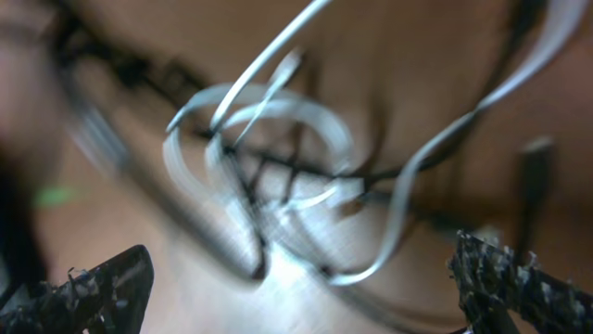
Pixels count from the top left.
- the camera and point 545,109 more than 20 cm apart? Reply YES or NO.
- NO.
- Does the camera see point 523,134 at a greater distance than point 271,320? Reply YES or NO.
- NO.
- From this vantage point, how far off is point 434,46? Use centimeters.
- ~15.3 cm.
